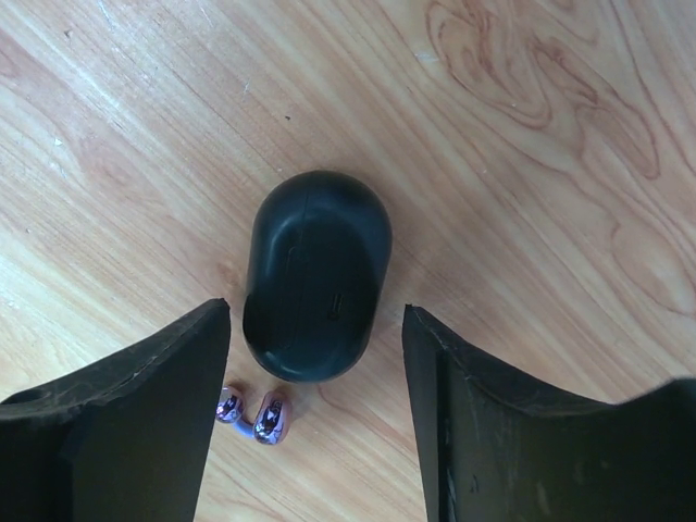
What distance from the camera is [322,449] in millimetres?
183

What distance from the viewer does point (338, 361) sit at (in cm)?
14.0

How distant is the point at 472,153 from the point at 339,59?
4.6cm

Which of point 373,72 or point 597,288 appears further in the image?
point 597,288

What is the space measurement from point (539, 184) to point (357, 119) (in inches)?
2.27

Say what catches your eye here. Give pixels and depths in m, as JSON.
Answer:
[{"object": "glossy black charging case", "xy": [318, 272], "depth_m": 0.128}]

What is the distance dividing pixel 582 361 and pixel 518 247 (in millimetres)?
52

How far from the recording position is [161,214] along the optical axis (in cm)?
14.4

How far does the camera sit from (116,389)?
0.081m

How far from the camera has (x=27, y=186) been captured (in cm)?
14.0

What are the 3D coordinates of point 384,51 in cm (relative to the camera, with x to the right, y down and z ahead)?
(1.0, -5.6, 12.5)

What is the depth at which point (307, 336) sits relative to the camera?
13.4 cm

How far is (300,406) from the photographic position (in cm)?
17.4

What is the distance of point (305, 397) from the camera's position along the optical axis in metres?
0.172

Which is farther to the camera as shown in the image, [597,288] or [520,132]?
[597,288]

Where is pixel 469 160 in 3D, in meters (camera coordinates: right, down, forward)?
(0.035, -0.029, 0.137)

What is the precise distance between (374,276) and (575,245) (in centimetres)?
6.6
